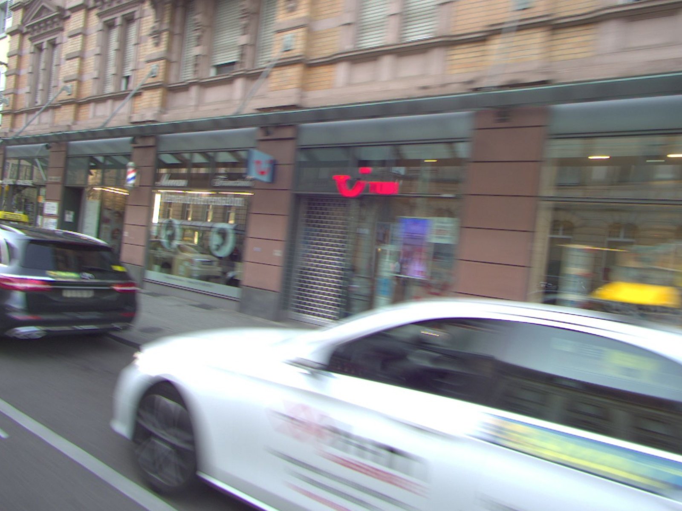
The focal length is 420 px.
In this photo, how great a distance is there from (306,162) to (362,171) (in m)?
1.18

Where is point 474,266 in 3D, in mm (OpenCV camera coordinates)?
(2007, 167, 6326)

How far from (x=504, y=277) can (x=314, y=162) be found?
402 centimetres

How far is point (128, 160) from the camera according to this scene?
37.0 ft

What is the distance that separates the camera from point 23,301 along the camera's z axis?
456cm

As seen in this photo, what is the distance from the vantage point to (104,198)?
1231 cm

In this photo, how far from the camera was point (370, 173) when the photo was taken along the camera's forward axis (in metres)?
7.24

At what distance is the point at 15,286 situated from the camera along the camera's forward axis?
14.4 feet

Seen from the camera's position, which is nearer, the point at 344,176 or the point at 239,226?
the point at 344,176

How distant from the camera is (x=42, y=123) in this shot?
1431 cm

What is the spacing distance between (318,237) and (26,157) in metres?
12.0

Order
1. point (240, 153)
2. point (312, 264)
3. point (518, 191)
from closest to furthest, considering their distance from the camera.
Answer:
point (518, 191)
point (312, 264)
point (240, 153)

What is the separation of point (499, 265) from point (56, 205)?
13.0 metres

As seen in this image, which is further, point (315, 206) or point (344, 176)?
point (315, 206)

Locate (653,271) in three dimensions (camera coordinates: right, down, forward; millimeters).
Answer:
(4373, 217, 5855)

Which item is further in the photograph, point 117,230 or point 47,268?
point 117,230

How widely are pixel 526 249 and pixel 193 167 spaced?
752 cm

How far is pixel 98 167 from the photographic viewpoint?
47.1 ft

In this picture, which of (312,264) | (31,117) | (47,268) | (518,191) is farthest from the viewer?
(31,117)

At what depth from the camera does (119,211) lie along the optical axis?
40.7 ft

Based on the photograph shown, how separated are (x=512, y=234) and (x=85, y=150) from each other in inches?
473

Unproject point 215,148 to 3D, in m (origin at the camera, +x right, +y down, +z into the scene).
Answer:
(-2.80, -2.30, 9.52)

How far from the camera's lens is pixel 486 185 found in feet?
20.7
